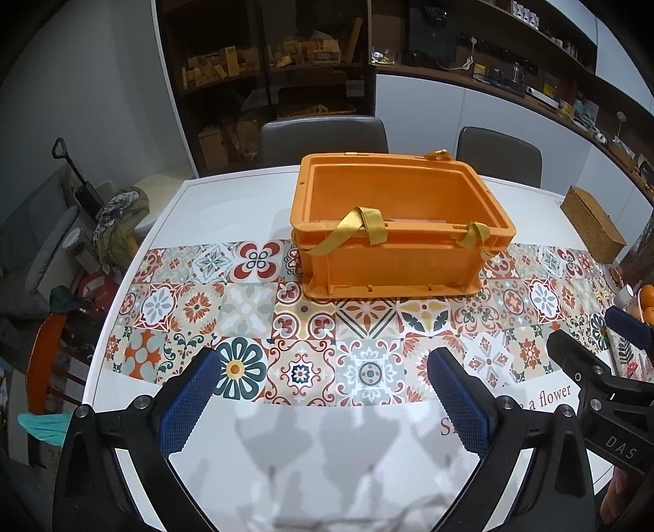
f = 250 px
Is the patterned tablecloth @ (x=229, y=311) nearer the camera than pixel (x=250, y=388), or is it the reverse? pixel (x=250, y=388)
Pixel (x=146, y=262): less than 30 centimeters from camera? no
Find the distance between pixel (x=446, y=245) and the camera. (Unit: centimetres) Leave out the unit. 28.1
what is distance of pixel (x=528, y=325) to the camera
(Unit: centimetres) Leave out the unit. 32.5
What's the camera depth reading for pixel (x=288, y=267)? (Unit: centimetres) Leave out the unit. 42.6
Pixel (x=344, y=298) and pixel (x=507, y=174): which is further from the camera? pixel (x=507, y=174)
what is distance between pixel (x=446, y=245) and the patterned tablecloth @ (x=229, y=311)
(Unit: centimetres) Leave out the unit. 32.8
